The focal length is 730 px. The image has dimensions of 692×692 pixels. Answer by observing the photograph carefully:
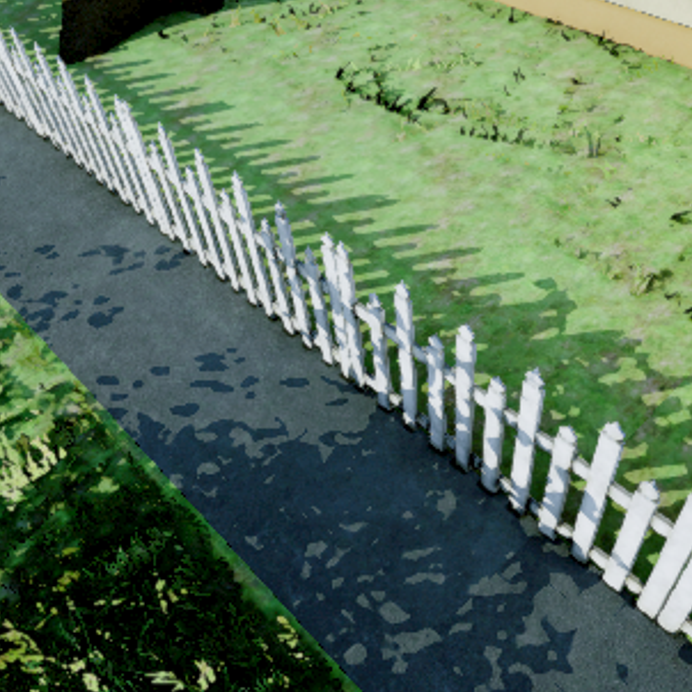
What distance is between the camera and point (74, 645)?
3.61m

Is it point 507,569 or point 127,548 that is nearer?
point 507,569

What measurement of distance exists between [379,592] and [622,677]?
3.92 feet

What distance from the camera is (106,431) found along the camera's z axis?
447 centimetres

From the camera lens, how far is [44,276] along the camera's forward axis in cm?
561

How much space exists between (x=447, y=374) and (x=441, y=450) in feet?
2.27

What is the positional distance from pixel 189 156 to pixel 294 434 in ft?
10.4

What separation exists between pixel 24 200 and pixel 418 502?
4394 mm

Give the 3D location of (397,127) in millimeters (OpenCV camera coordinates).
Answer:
(452, -1847, 6322)

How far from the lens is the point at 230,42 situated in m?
7.70

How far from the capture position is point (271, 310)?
196 inches

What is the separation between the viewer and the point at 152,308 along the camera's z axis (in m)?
5.24

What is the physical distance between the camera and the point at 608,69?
6545 millimetres

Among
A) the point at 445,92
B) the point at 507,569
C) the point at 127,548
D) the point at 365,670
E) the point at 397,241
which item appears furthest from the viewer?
the point at 445,92

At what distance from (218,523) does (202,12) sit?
626 centimetres

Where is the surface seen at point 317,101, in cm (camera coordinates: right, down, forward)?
(-24, -218, 674)

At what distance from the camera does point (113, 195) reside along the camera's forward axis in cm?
623

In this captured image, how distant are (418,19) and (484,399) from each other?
5.42m

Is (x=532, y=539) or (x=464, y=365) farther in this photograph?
(x=532, y=539)

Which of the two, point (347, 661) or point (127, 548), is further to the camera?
point (127, 548)

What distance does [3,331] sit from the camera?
17.3 ft

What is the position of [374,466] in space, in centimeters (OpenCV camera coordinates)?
(17, 69, 414)

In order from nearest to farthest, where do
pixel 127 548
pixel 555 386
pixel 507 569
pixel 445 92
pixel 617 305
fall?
1. pixel 507 569
2. pixel 127 548
3. pixel 555 386
4. pixel 617 305
5. pixel 445 92
